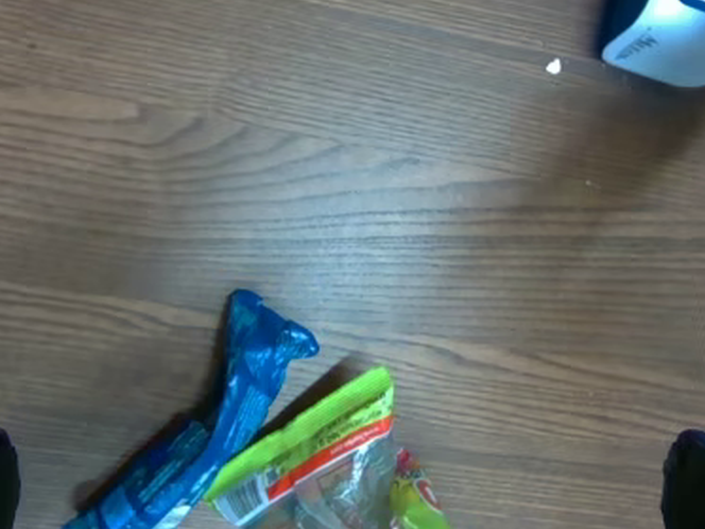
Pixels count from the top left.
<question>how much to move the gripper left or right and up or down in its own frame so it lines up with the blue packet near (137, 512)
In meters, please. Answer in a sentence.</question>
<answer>Aligning the claw with the blue packet near (137, 512) in the gripper frame takes 0.110 meters to the left and 0.211 meters down.</answer>
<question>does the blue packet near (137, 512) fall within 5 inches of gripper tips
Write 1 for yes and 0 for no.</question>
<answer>0</answer>
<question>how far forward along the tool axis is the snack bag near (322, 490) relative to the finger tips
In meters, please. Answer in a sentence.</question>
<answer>In the gripper's forward direction, the gap from the tips to the snack bag near (322, 490) measures 0.179 meters.</answer>
